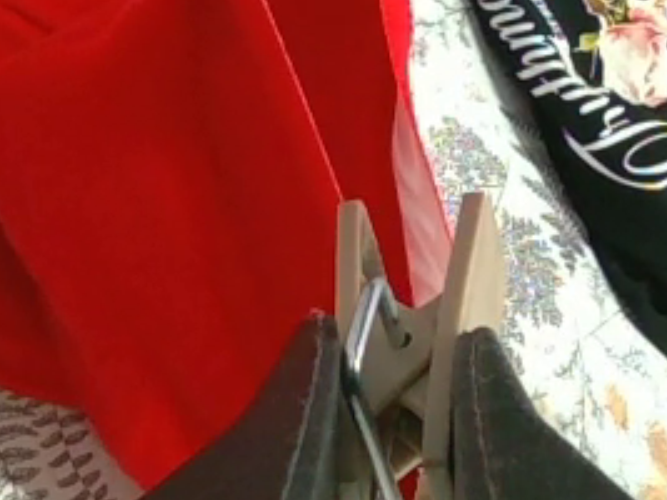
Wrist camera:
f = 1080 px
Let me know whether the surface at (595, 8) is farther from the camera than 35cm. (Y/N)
Y
